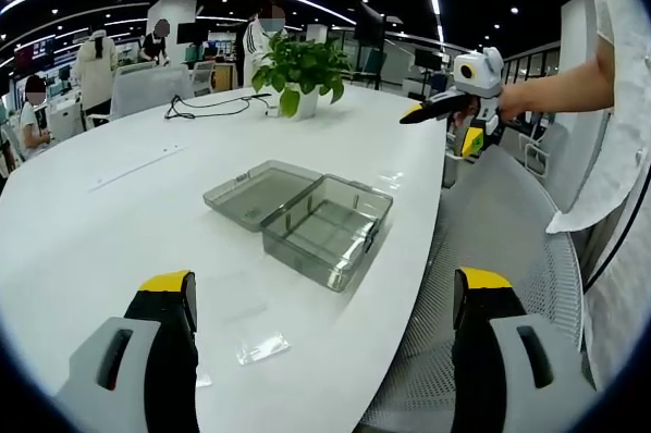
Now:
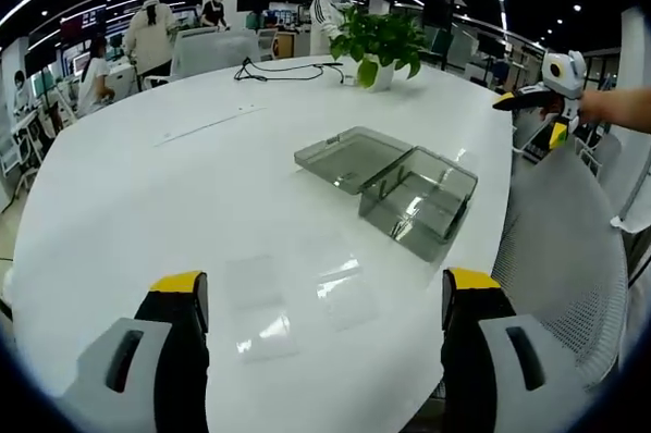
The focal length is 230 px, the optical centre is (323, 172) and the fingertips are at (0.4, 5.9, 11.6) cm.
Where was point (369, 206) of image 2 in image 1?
[273, 242]
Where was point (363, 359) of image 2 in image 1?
[277, 393]
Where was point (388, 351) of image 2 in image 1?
[302, 385]
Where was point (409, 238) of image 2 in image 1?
[317, 270]
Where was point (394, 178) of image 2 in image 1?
[303, 210]
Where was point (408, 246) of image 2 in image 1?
[316, 278]
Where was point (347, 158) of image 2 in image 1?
[259, 193]
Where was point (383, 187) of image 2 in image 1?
[289, 221]
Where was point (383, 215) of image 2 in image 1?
[289, 250]
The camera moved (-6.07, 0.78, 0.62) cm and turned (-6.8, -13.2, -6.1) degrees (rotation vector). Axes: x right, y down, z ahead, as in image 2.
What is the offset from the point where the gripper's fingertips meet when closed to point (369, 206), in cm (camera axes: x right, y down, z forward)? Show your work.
In image 1: (273, 242)
Lens distortion: too large to triangulate
Depth by eye ≈ 26.3 cm
Right of the camera = (x - centre x) × depth / focal length = (369 - 323) × 26.3 / 230 = 5.3 cm
Down from the camera = (y - centre y) × depth / focal length = (206 - 172) × 26.3 / 230 = 3.9 cm
Offset = (right, down, depth) - fingertips = (5.3, 3.9, 26.3) - (0.4, 5.9, 11.6) = (4.9, -2.0, 14.7) cm
Between the fingers? no
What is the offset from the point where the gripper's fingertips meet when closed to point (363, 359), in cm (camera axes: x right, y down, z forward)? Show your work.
In image 1: (277, 393)
Lens distortion: too large to triangulate
Depth by eye ≈ 14.3 cm
Right of the camera ≈ 3.3 cm
Down from the camera ≈ 15.7 cm
Offset = (right, down, depth) - fingertips = (3.3, 15.7, 14.3) - (0.4, 5.9, 11.6) = (2.9, 9.8, 2.7) cm
Between the fingers? no
